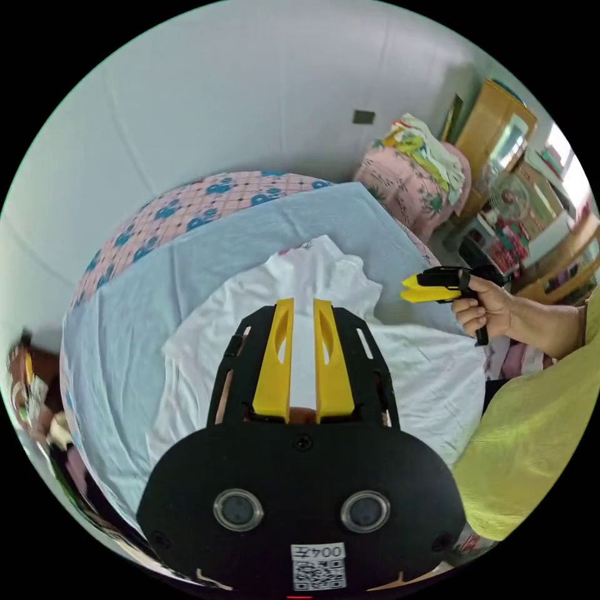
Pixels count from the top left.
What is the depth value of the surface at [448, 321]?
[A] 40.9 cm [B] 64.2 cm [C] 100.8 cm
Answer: A
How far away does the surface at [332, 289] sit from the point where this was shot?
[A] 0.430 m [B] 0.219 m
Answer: A
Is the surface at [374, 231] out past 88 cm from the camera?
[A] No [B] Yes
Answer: A
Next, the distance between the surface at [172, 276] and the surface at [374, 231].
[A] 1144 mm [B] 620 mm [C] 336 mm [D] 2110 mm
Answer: B
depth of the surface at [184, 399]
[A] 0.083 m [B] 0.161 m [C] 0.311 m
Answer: C
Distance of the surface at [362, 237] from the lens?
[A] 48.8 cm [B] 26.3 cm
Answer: A
